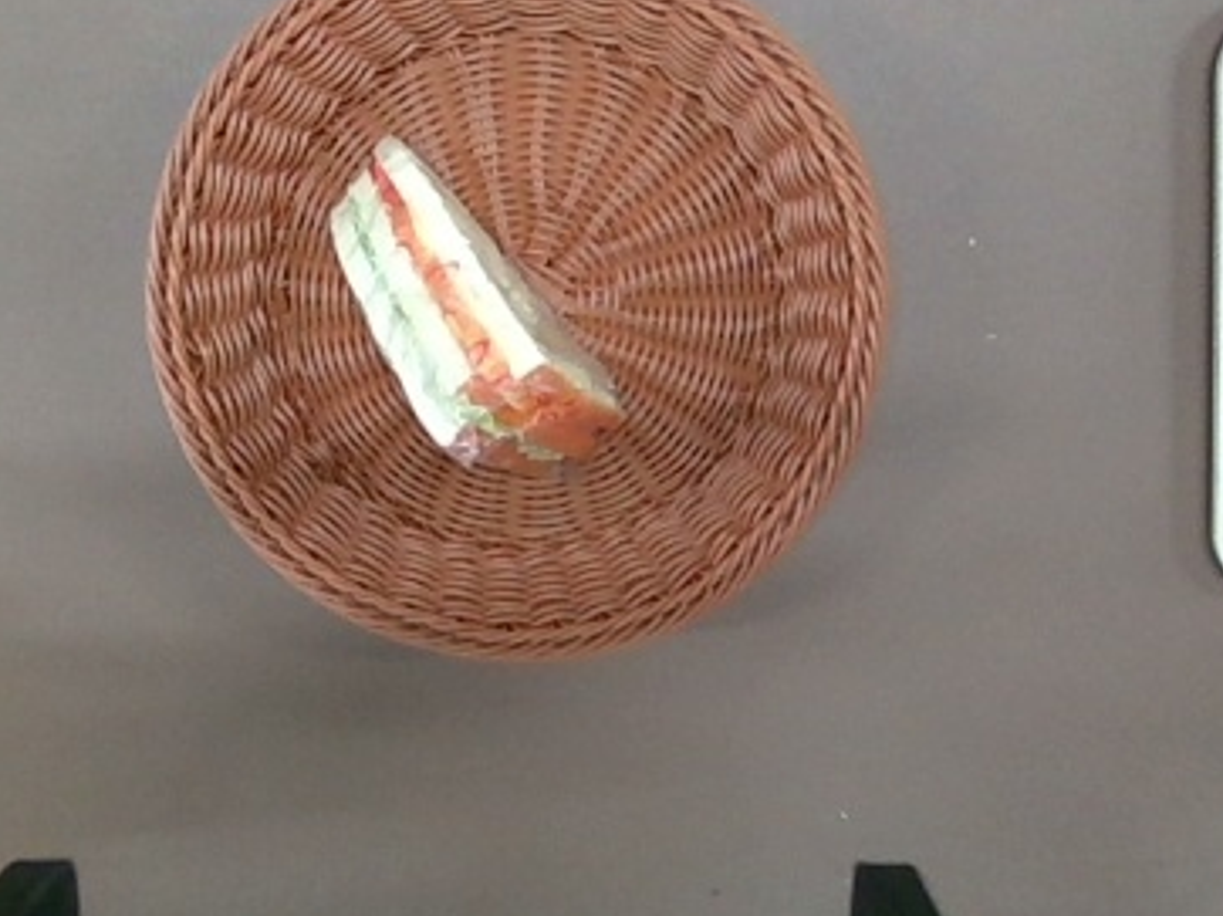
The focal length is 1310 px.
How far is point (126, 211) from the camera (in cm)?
56.6
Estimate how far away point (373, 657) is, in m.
0.61
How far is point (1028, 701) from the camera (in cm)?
61.5
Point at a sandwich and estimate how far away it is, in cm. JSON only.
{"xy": [467, 309], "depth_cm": 46.9}
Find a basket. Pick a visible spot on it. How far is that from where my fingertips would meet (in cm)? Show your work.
Where the fingertips would meet: pixel (476, 883), depth ≈ 16.3 cm
Basket: pixel (265, 417), depth ≈ 56.1 cm
Forward = object depth - fingertip depth = 56.1 - 16.3 = 39.8 cm
Right of the fingertips ≈ -12.0 cm
Down from the fingertips ≈ -7.2 cm
Distance = √(forward² + right² + down²) = √(39.8² + (-12.0)² + (-7.2)²) = 42.2 cm
